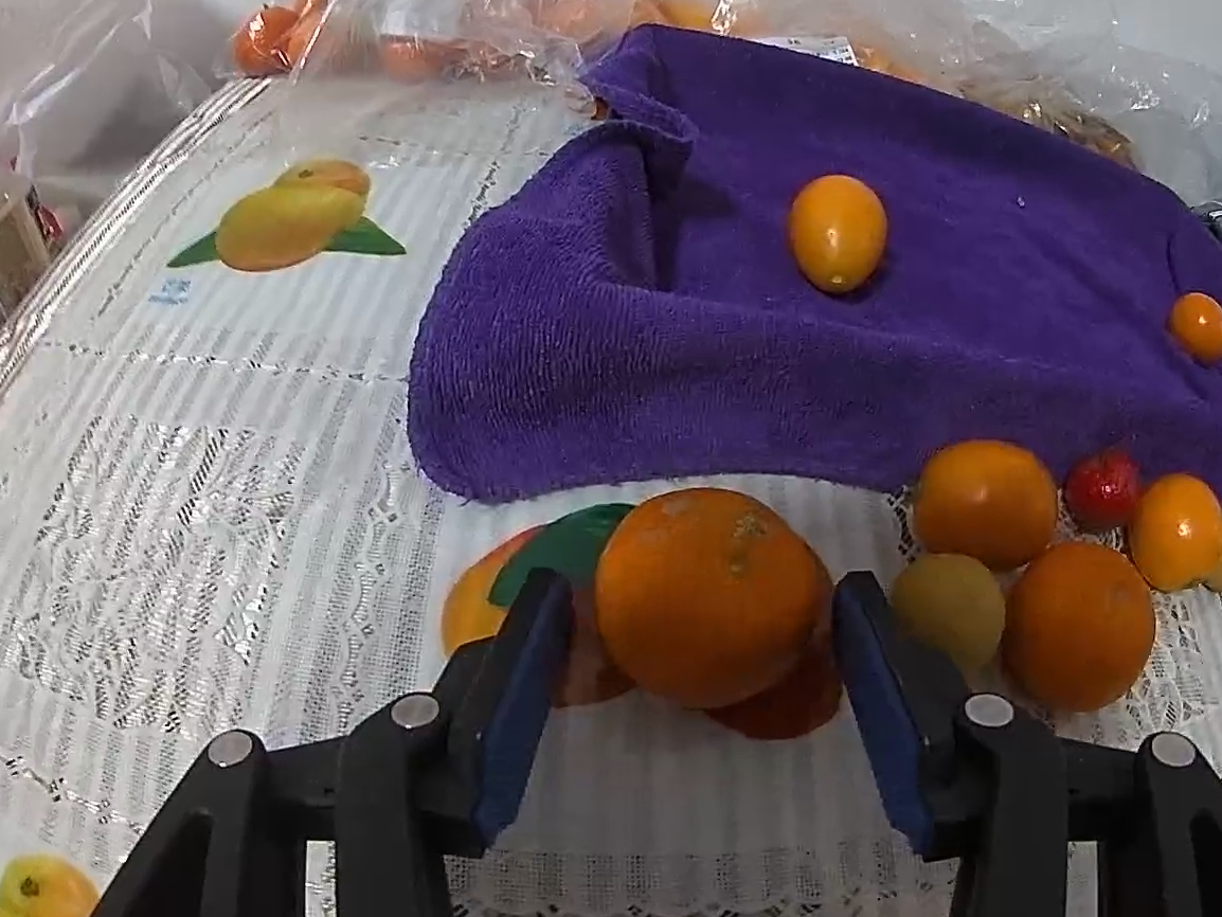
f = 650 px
A person stands opposite the camera, facing it. Is 'reach right from the large orange at (708, 591)' the right advice for getting the smaller orange at (1197, 323)?
No.
To set a sponge in the same half of the image as the smaller orange at (1197, 323), should the robot put it in the right or left half?
Right.
